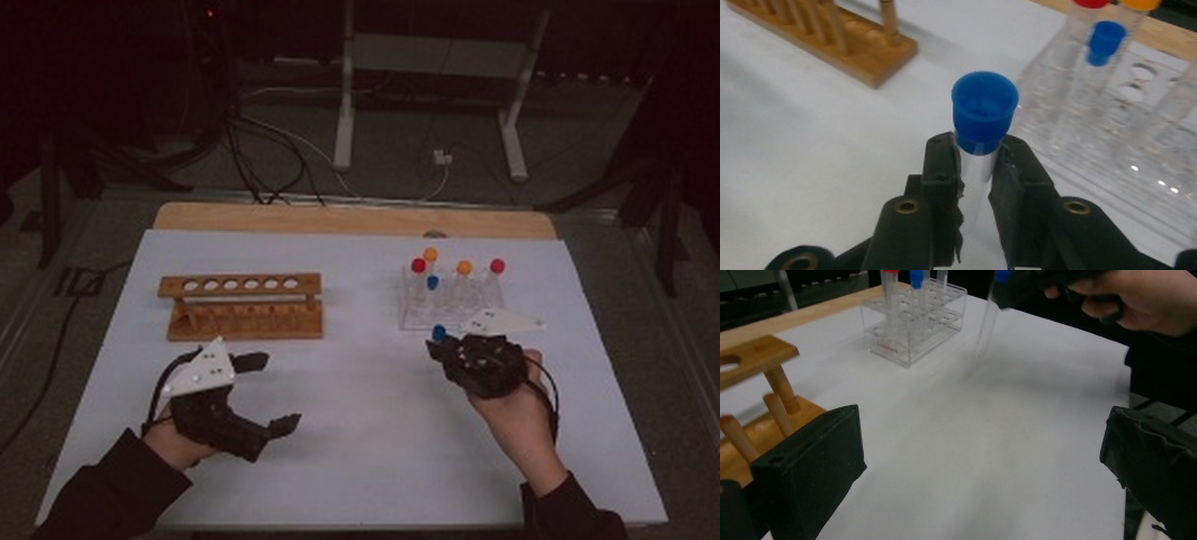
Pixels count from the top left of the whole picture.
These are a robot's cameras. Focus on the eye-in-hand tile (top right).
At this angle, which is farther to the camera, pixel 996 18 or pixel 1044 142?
pixel 996 18

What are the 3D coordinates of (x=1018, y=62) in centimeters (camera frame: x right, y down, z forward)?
(6.1, -7.5, 32.0)

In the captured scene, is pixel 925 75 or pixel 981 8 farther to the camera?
pixel 981 8

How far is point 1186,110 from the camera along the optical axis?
182mm

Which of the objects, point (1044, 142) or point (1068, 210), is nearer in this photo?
point (1068, 210)

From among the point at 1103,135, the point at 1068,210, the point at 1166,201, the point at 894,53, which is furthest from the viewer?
the point at 894,53

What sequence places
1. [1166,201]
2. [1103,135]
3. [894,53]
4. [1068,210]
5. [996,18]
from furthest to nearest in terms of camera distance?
[996,18] → [894,53] → [1166,201] → [1103,135] → [1068,210]

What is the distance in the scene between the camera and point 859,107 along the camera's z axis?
0.903 ft

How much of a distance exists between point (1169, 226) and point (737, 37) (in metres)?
0.45

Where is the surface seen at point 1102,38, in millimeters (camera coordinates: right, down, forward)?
(72, -48, 157)

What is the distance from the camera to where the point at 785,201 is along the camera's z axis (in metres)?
0.22

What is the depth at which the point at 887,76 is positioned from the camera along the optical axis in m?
0.29

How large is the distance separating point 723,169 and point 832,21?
0.15 m

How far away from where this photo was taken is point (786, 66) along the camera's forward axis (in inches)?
12.01

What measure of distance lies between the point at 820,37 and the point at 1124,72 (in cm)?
26.7

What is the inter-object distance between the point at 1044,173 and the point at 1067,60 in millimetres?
147

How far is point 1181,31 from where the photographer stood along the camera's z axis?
1.298 feet

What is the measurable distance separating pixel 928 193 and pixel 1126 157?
7.66 inches

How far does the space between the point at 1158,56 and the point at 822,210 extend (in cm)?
35.9

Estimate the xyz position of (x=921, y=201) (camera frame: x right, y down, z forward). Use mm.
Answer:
(-9, 16, 72)

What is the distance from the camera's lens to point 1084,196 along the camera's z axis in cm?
23.1

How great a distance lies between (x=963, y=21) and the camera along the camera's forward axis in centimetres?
36.0

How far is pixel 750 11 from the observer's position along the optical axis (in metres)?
0.34
